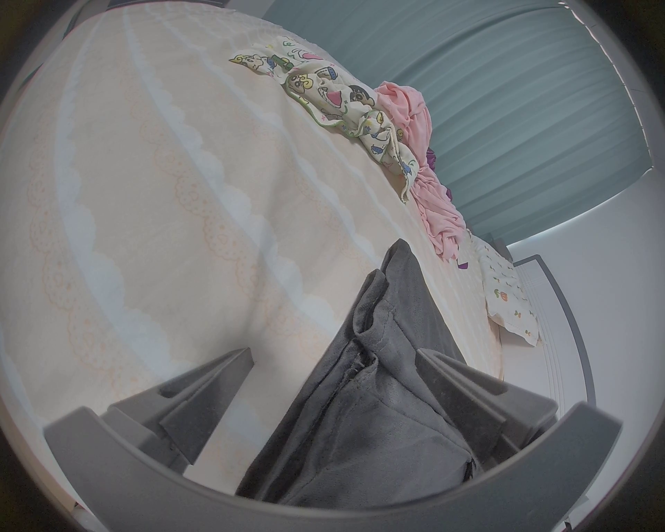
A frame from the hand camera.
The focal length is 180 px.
What's the z-distance of point [264, 134] from the camera (centimetres)?
12.2
Of the two, point [275, 303] and point [464, 409], which is closest to the camera?
point [464, 409]
Taking 24 centimeters as the threshold, is point [366, 334] beyond it from the camera?
no
I'd like the distance from the camera to point [417, 170]. Use centimetres.
28.3
Point [427, 398] is how far from the camera (centimetres)?
12.3
Give the 3D distance separating point [366, 334] and point [275, 303]. Use centimetres.
5.3
